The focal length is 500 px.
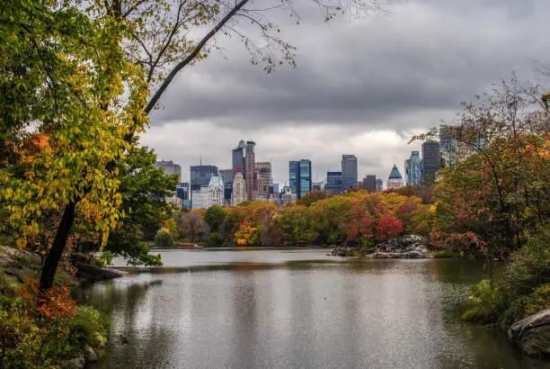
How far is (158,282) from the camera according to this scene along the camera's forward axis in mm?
36625

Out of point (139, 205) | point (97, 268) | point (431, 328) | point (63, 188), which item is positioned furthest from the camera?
point (97, 268)

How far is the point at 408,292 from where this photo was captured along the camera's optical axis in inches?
1144

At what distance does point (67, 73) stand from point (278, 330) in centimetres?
1282

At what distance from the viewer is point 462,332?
1788cm

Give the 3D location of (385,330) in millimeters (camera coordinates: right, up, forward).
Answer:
(4085, -5419, 18688)

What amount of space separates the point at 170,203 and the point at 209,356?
1688 cm

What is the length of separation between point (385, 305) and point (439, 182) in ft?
24.6

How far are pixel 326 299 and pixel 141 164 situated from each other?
42.2 ft

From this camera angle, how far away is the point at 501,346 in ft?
52.4

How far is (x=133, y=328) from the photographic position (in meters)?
19.5

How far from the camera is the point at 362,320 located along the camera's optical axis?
2062cm

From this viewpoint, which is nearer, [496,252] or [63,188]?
[63,188]

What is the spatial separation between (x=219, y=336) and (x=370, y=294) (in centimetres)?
1241

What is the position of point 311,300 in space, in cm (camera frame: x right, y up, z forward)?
(191, -606, 2644)

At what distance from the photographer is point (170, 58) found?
15453 mm

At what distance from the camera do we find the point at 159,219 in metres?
29.9

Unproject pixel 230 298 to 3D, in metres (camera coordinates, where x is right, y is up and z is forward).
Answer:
(-2.43, -6.20, 27.48)

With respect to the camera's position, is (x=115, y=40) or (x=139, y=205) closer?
(x=115, y=40)

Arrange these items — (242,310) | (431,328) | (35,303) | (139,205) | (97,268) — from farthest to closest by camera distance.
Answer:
(97,268) → (139,205) → (242,310) → (431,328) → (35,303)

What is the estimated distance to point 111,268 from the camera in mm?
43000

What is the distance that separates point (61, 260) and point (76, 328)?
15903mm

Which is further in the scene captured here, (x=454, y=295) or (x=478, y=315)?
(x=454, y=295)
